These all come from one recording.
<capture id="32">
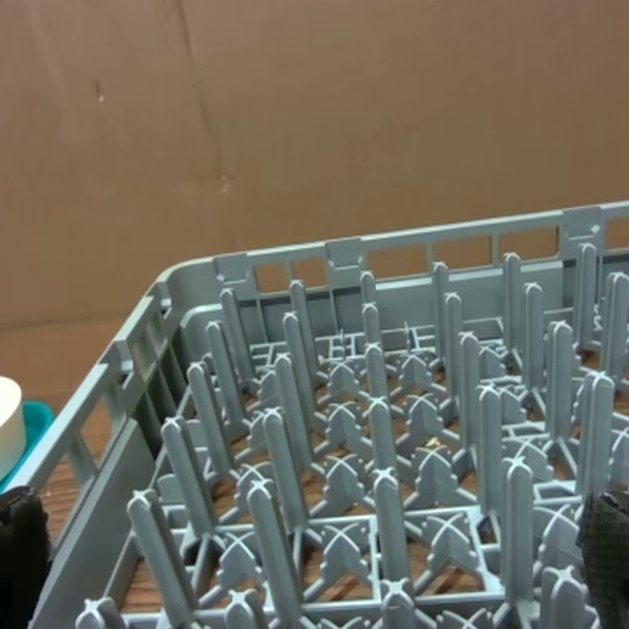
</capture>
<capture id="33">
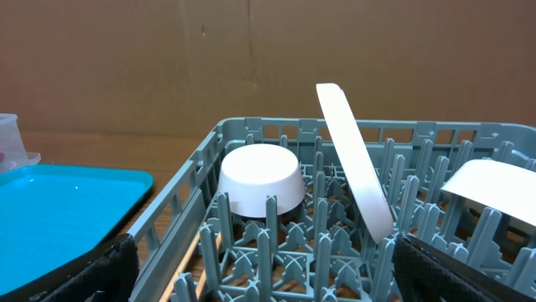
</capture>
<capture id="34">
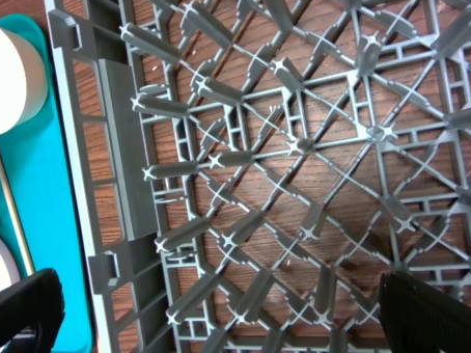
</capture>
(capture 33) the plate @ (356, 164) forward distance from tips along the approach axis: 126 mm
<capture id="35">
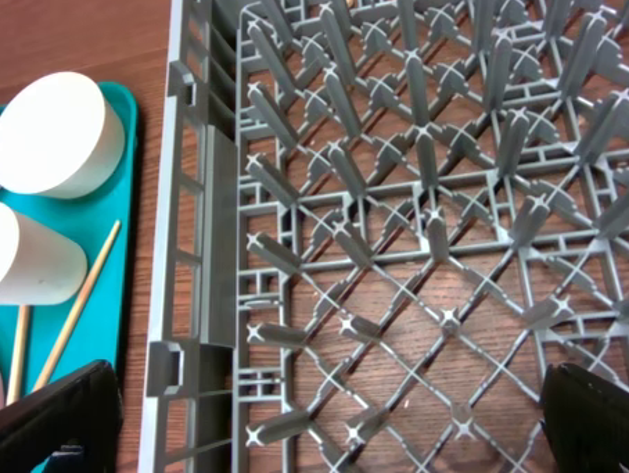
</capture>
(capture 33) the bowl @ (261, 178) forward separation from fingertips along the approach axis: 202 mm
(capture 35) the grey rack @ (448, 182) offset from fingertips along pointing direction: 238 mm
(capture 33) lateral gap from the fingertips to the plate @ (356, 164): right: 73 mm
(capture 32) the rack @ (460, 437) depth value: 352 mm
